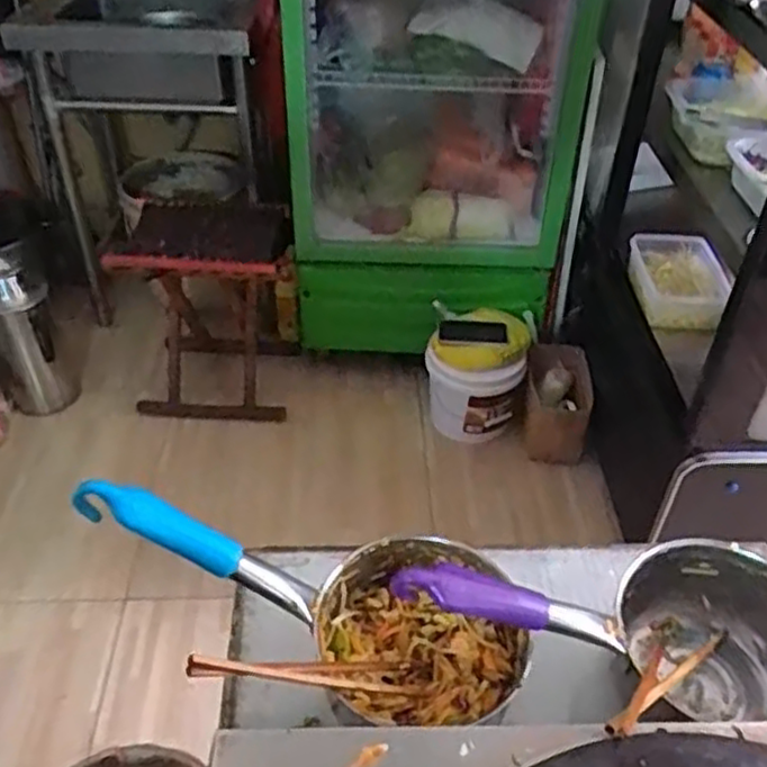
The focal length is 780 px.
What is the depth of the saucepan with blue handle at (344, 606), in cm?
58.7
